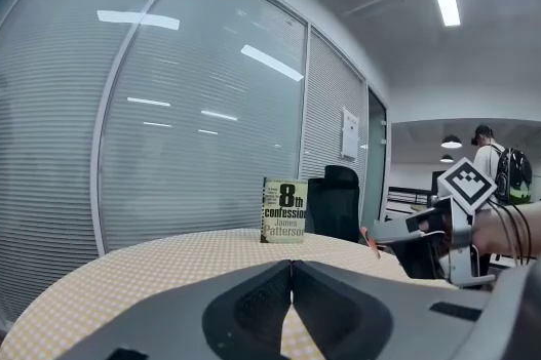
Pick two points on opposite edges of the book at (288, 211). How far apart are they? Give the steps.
Real size ≈ 16.3 cm
Endpoints: (261, 210), (304, 212)
Size in pixels = √((304 − 261)² + (212 − 210)²) = 43 px
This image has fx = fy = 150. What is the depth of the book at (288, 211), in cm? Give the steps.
Distance = focal length × real size ÷ size in pixels = 150 × 16.3 ÷ 43 = 56.9 cm
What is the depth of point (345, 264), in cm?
43.6
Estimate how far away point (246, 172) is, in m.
0.81
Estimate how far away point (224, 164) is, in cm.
73.3
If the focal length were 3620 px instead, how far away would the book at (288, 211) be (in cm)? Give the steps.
Distance = focal length × real size ÷ size in pixels = 3620 × 16.3 ÷ 43 = 1372.2 cm
